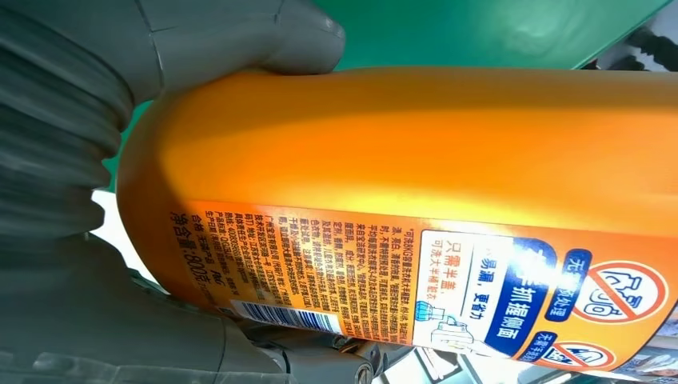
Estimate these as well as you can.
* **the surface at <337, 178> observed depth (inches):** 2.9
